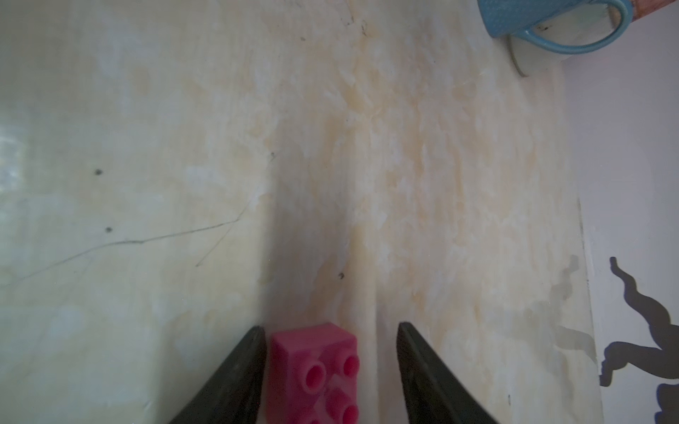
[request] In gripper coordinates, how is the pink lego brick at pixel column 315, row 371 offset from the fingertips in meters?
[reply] 0.006 m left, 0.001 m down and 0.011 m back in the gripper frame.
